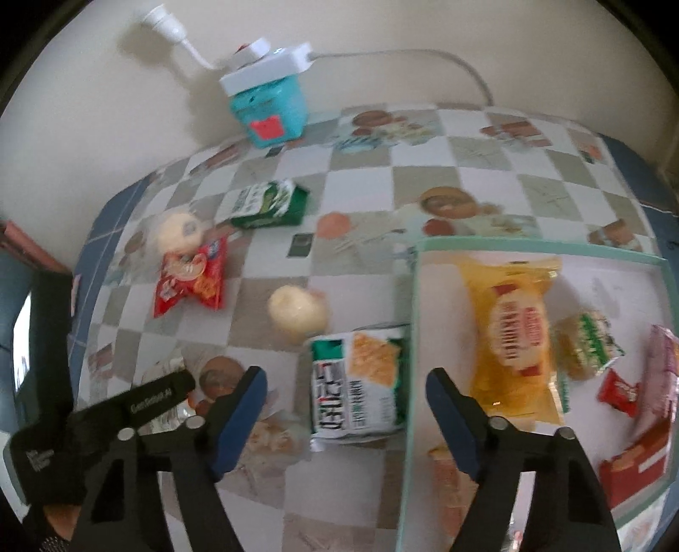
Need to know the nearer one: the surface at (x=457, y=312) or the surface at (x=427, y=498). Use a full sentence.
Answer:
Of the surface at (x=427, y=498) and the surface at (x=457, y=312), the one nearer the lens is the surface at (x=427, y=498).
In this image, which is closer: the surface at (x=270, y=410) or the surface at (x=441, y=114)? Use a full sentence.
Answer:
Comparing how far the surface at (x=270, y=410) and the surface at (x=441, y=114) are from the camera, the nearer is the surface at (x=270, y=410).
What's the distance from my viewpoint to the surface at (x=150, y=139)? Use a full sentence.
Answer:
Looking through the camera, the surface at (x=150, y=139) is about 12.7 inches away.
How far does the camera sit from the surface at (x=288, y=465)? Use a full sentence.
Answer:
The depth at the surface at (x=288, y=465) is 6.0 inches.
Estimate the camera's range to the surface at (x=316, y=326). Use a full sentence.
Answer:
The surface at (x=316, y=326) has a depth from the camera of 6.8 inches.
